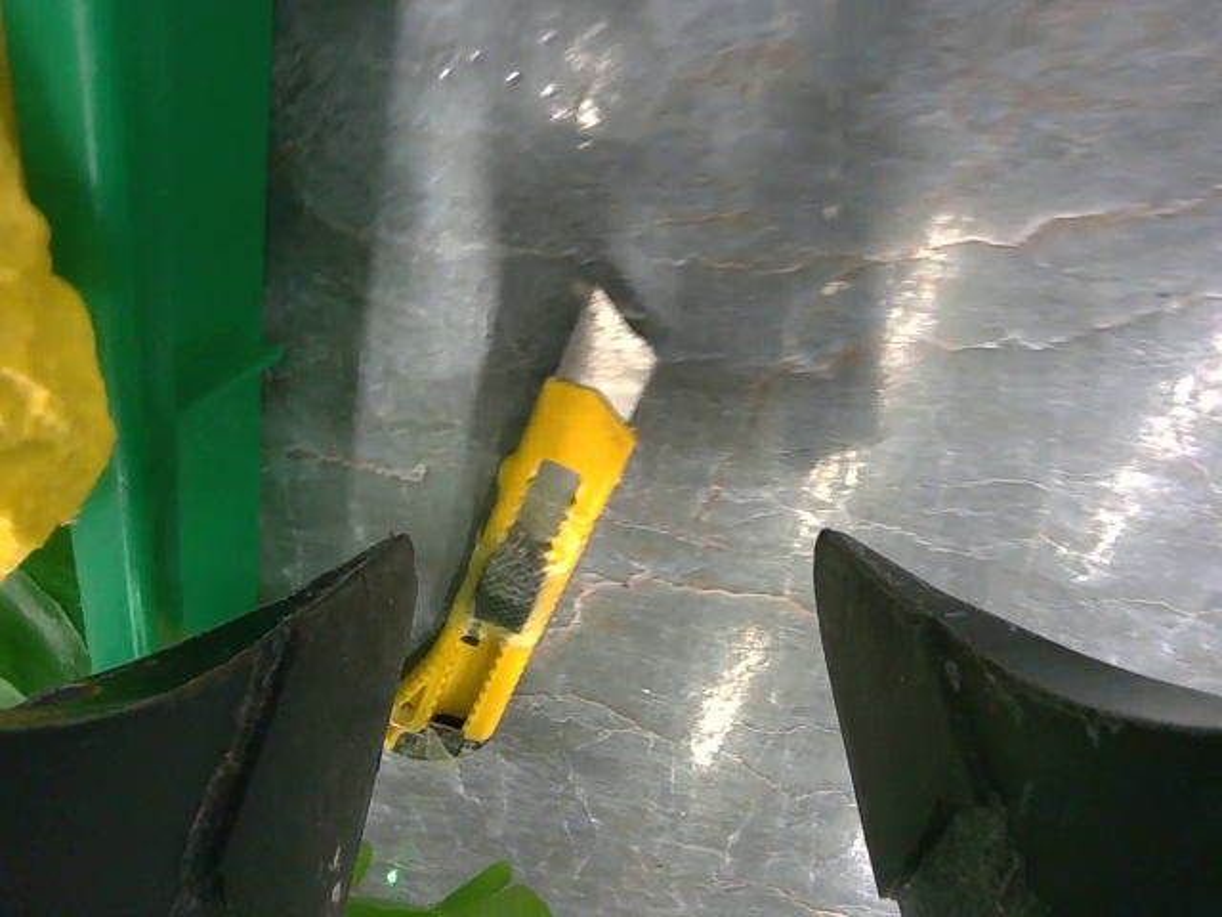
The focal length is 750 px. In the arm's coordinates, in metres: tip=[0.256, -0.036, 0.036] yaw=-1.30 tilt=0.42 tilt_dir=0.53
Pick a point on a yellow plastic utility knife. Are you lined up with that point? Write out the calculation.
Yellow plastic utility knife: pixel (520, 574)
Spot straight below the gripper: (625, 492)
Offset right in the picture ≈ -0.022 m
Offset up in the picture ≈ -0.017 m
Picture right, in the arm's axes = (cos(yaw), sin(yaw)) = (cos(-1.30), sin(-1.30)) = (0.267, -0.964)
Picture up, in the arm's axes = (-sin(yaw), cos(yaw)) = (0.964, 0.267)
Move = offset right × picture right + offset up × picture up = -0.022 × (0.267, -0.964) + (-0.017) × (0.964, 0.267) = (-0.022, 0.017) m
Target = tip + move = (0.256, -0.036) + (-0.022, 0.017) = (0.234, -0.019) m
Distance to move = √((-0.022)² + 0.017²) = 0.028 m
Lined up (within 0.02 m)? 0.028 ≥ 0.02, so no
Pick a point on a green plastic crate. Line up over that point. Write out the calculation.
Green plastic crate: pixel (134, 325)
Spot straight below the gripper: (625, 492)
Offset right in the picture ≈ -0.058 m
Offset up in the picture ≈ 0.057 m
Picture right, in the arm's axes = (cos(yaw), sin(yaw)) = (cos(-1.30), sin(-1.30)) = (0.267, -0.964)
Picture up, in the arm's axes = (-sin(yaw), cos(yaw)) = (0.964, 0.267)
Move = offset right × picture right + offset up × picture up = -0.058 × (0.267, -0.964) + 0.057 × (0.964, 0.267) = (0.039, 0.071) m
Target = tip + move = (0.256, -0.036) + (0.039, 0.071) = (0.295, 0.035) m
Distance to move = √(0.039² + 0.071²) = 0.081 m
Lined up already (within 0.02 m)? 0.081 ≥ 0.02, so no
